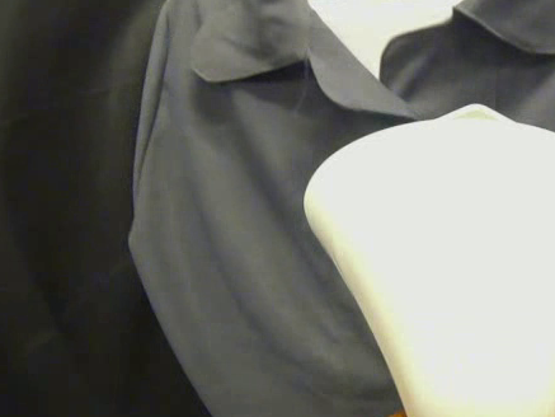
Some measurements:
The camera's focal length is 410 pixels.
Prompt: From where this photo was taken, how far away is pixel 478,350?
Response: Maybe 9.1 centimetres.

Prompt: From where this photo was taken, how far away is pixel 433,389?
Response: Maybe 9.5 centimetres.

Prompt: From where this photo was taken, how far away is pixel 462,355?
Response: Maybe 9.2 centimetres.

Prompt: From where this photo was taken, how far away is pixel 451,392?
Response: Maybe 9.2 centimetres.

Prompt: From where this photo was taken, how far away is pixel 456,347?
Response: Maybe 9.4 centimetres.

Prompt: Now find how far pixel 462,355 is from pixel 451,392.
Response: Straight line: 1.3 centimetres.

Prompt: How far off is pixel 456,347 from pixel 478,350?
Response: They're about 0.6 centimetres apart.

